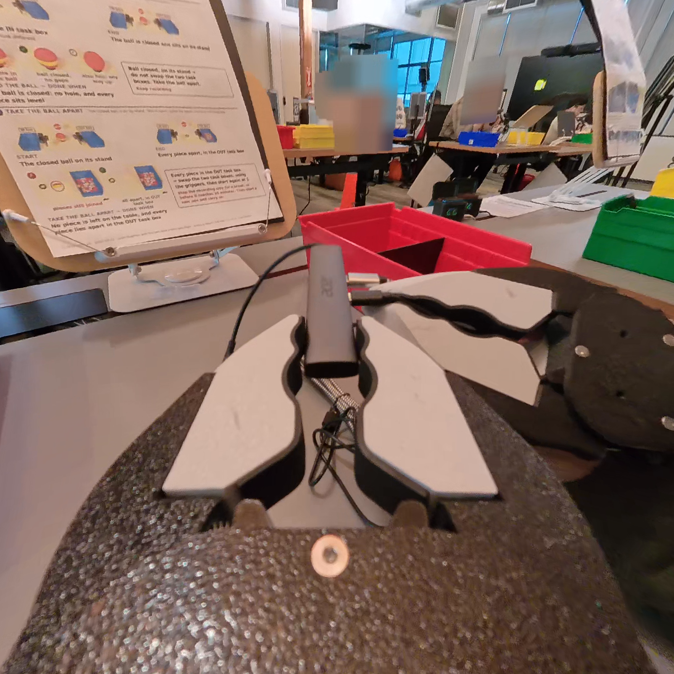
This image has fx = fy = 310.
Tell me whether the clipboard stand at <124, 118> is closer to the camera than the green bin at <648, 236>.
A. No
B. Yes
B
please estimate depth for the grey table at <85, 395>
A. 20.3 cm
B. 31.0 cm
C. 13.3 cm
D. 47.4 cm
B
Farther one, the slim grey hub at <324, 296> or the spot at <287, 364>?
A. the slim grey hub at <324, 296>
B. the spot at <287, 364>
A
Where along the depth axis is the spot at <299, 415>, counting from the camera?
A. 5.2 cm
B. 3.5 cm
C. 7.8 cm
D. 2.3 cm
C
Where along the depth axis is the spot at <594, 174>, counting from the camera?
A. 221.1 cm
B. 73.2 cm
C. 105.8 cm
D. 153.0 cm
C
